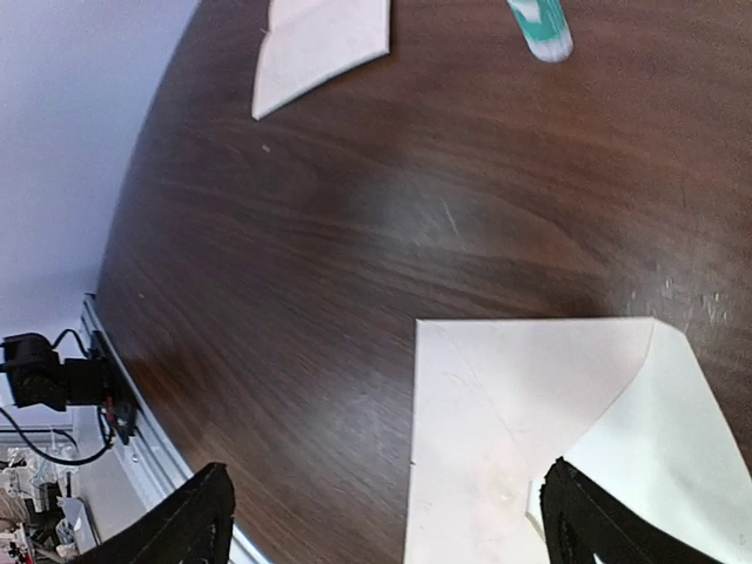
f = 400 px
### Would the left arm have the shorter reach to the envelope at (606, 394), if arms stood at the photo's left and right edges? Format: JSON
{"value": "no"}

### If a printer prints this photo starting from its bottom edge, which of the glue stick at (542, 20) or the envelope at (606, 394) gets printed first? Format: JSON
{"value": "the envelope"}

### Which image half, right or left, should the arm drop a lid in so it is on the other side from the envelope at (606, 394)? Format: JSON
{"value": "left"}

### If the items were listed from top to bottom as they appear in the image, would the glue stick at (542, 20) come after the envelope at (606, 394)? Format: JSON
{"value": "no"}

